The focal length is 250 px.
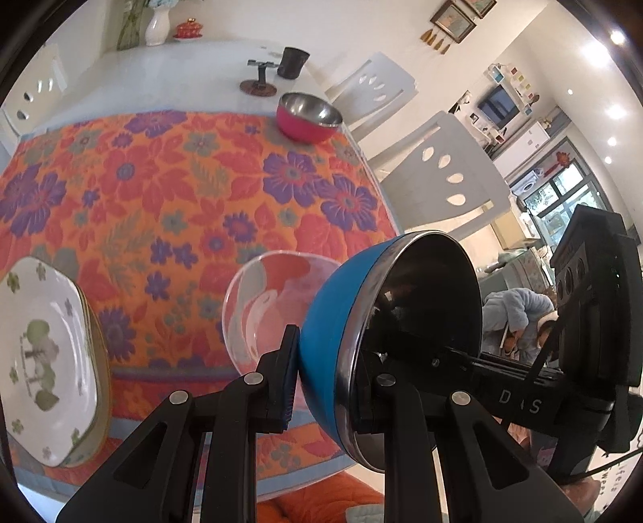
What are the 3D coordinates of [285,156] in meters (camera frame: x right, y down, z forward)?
(-0.052, -0.177, 0.363)

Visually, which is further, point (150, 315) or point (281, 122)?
point (281, 122)

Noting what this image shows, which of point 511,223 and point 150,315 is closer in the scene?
point 150,315

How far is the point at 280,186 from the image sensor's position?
0.332 m

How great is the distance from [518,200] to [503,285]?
7.372ft

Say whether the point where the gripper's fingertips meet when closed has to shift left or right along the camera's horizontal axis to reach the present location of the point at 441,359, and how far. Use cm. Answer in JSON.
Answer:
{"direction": "right", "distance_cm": 6.5}

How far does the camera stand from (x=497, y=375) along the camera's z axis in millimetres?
75

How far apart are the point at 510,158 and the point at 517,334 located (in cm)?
437.7

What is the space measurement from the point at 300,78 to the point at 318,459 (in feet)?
2.818

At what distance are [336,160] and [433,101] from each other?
1.292 meters

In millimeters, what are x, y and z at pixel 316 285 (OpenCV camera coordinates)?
(-2, 17, 251)

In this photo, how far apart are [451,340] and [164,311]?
0.805ft

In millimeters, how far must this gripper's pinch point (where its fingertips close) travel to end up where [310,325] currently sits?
35

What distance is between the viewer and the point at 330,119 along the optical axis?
0.390 m

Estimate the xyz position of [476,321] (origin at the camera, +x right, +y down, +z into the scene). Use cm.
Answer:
(10.2, 3.4, 13.4)

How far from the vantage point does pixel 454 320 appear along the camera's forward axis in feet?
0.466

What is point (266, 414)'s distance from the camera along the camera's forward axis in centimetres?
6.5

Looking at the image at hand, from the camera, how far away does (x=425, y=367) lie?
0.395 ft

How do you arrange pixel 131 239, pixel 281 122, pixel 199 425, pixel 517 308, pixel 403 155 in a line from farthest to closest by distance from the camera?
pixel 517 308, pixel 403 155, pixel 281 122, pixel 131 239, pixel 199 425

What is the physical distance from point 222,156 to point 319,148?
17.9 cm

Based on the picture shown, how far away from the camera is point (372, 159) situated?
2.386ft

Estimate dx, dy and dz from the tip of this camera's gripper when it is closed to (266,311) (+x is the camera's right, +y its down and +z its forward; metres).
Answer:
(-0.053, 0.009, 0.116)

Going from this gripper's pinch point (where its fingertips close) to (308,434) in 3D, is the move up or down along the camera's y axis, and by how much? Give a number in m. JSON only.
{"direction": "down", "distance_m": 0.131}

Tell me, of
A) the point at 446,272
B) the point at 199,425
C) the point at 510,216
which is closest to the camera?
the point at 199,425

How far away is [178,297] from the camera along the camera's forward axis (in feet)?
0.706

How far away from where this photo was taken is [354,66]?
0.799m

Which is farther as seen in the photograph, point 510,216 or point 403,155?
point 510,216
